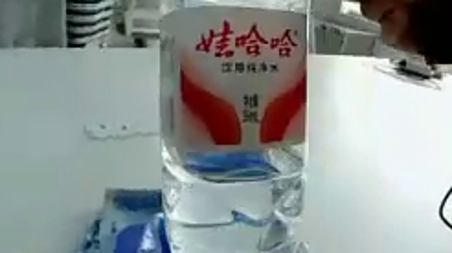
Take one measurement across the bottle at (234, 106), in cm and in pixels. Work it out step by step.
Physical size ~ 5.0 cm
Edge pixels: (162, 106), (305, 106)
Apparent size = 305 - 162 = 143 px
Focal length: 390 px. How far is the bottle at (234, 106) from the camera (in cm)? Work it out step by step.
Distance = focal length * physical size / apparent size = 390 * 5.0 / 143 = 13.6 cm
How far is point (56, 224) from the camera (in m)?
0.354
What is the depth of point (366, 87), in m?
1.220
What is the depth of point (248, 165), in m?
0.130
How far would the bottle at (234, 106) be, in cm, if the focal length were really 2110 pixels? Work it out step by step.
Distance = focal length * physical size / apparent size = 2110 * 5.0 / 143 = 73.8 cm
